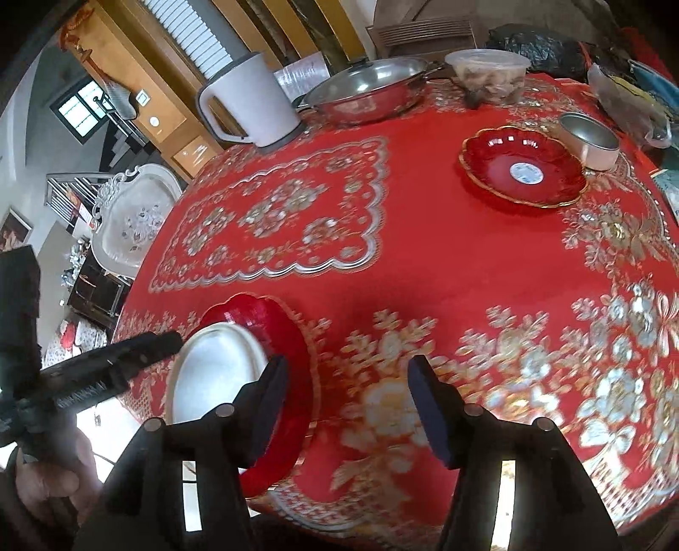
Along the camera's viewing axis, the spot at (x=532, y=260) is 201 millimetres out.
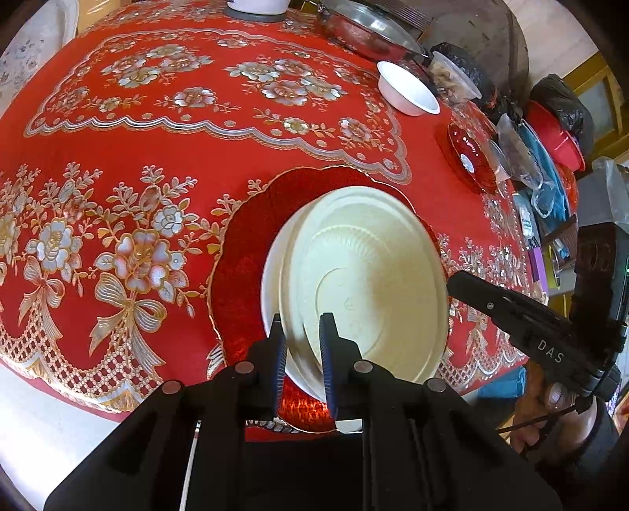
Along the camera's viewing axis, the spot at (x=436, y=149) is 344 millimetres out.
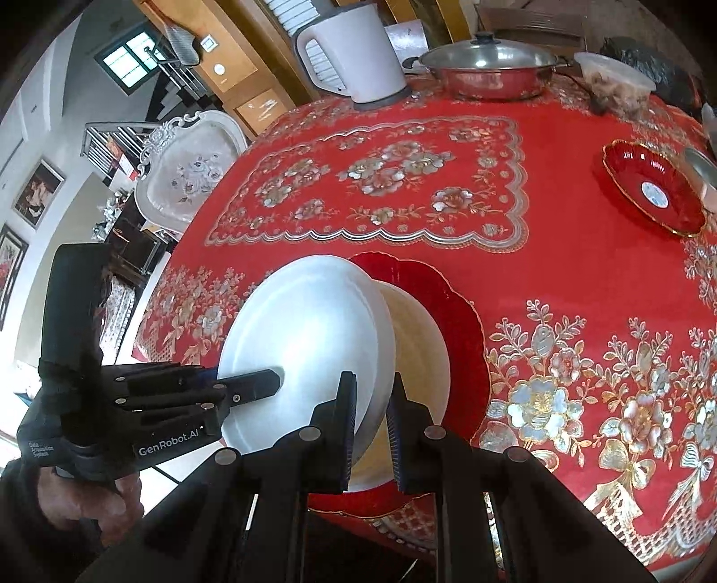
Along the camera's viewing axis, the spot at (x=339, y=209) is 349 millimetres out.
